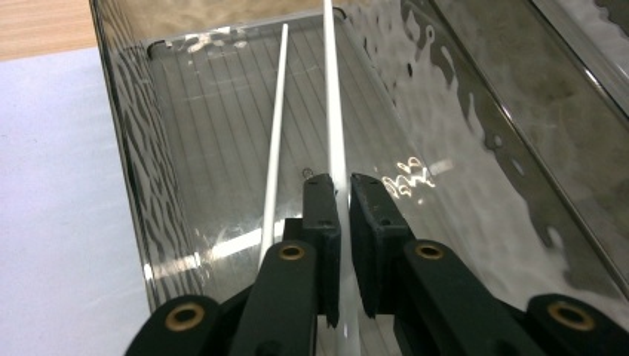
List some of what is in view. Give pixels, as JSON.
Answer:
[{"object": "thin white chopstick", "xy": [333, 111]}]

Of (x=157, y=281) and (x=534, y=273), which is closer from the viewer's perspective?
(x=157, y=281)

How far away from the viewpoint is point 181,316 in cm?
5.6

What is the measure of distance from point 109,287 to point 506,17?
10.33 inches

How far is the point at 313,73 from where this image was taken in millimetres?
227

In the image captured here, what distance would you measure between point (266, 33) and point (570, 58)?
18.7 centimetres

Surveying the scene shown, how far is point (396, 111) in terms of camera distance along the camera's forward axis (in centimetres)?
21.7

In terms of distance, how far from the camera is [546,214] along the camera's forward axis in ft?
0.44

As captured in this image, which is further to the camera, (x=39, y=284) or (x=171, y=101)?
(x=171, y=101)

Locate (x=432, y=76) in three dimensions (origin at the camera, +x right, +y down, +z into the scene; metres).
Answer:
(0.064, -0.056, 0.175)

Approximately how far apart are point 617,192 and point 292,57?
0.20m

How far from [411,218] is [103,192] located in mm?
180

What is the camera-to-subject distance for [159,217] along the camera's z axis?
0.420 ft

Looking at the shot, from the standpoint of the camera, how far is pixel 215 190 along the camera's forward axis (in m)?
0.19

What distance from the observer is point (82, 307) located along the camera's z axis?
0.16 m

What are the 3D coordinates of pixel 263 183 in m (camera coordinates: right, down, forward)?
(-0.030, 0.003, 0.192)

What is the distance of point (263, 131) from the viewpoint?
20.6 centimetres

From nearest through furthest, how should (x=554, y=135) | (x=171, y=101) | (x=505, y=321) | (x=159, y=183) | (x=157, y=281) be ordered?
(x=505, y=321), (x=157, y=281), (x=159, y=183), (x=554, y=135), (x=171, y=101)
